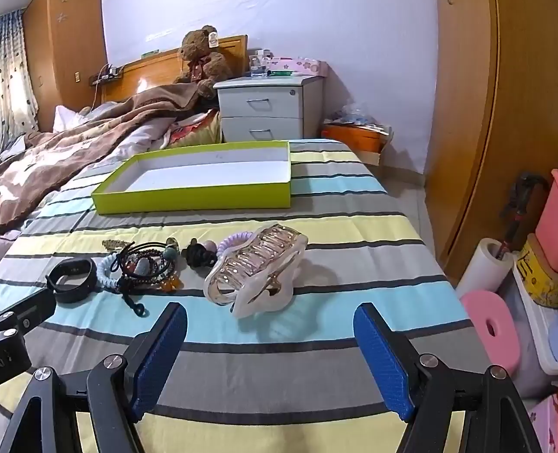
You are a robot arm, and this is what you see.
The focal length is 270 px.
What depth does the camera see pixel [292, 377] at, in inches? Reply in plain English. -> Measured from the camera, pixel [292, 377] is 5.9 inches away.
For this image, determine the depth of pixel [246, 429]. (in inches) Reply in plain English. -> The estimated depth of pixel [246, 429] from the camera is 4.7 inches.
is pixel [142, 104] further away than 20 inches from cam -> Yep
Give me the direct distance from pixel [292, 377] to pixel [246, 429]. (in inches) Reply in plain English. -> A string stretched from pixel [292, 377] to pixel [246, 429] would measure 1.8 inches.
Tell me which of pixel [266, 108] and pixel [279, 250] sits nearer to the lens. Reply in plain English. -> Of pixel [266, 108] and pixel [279, 250], the shallower in depth is pixel [279, 250].
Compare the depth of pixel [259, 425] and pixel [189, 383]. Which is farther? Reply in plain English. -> Between pixel [259, 425] and pixel [189, 383], the one lying at greater depth is pixel [189, 383].
